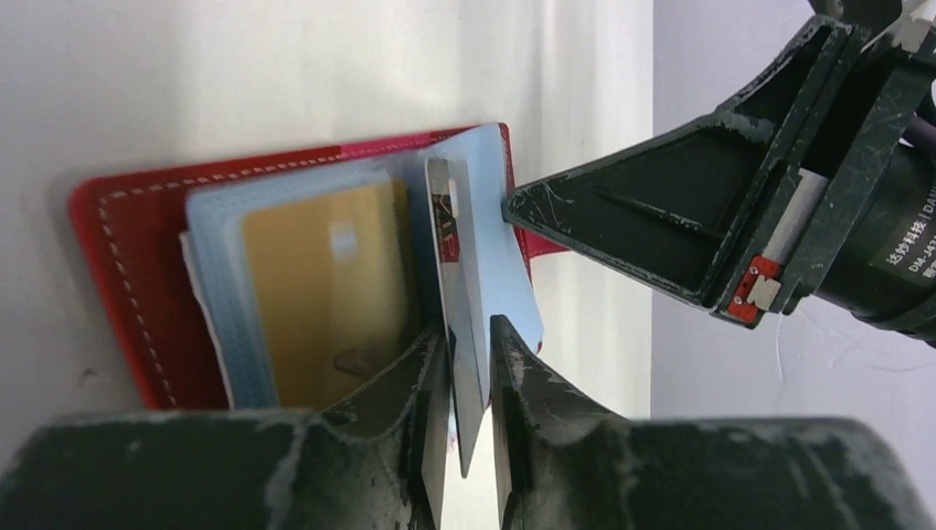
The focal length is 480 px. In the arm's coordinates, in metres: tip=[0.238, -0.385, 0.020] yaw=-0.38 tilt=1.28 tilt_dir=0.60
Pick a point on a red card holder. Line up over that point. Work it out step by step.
Red card holder: at (125, 207)
Where the gripper would land: (428, 324)
Offset right in the image ≈ -0.091 m
Offset up in the image ≈ 0.026 m
Image right, in the arm's axes = (cos(yaw), sin(yaw)) = (cos(-0.38), sin(-0.38)) = (0.929, -0.371)
Image up, in the arm's axes = (-sin(yaw), cos(yaw)) = (0.371, 0.929)
Move = offset right × image right + offset up × image up = -0.091 × (0.929, -0.371) + 0.026 × (0.371, 0.929) = (-0.075, 0.058) m
Goal = tip + move = (0.238, -0.385) + (-0.075, 0.058) = (0.163, -0.327) m
Distance to move = √((-0.075)² + 0.058²) = 0.095 m
Lined up to begin with (within 0.02 m)? 0.095 ≥ 0.02, so no
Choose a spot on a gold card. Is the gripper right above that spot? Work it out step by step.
Gold card: at (326, 243)
Where the gripper would land: (428, 324)
Offset right in the image ≈ -0.057 m
Offset up in the image ≈ 0.022 m
Image right, in the arm's axes = (cos(yaw), sin(yaw)) = (cos(-0.38), sin(-0.38)) = (0.929, -0.371)
Image up, in the arm's axes = (-sin(yaw), cos(yaw)) = (0.371, 0.929)
Move = offset right × image right + offset up × image up = -0.057 × (0.929, -0.371) + 0.022 × (0.371, 0.929) = (-0.045, 0.042) m
Goal = tip + move = (0.238, -0.385) + (-0.045, 0.042) = (0.193, -0.343) m
Distance to move = √((-0.045)² + 0.042²) = 0.062 m
Lined up (within 0.02 m)? 0.062 ≥ 0.02, so no
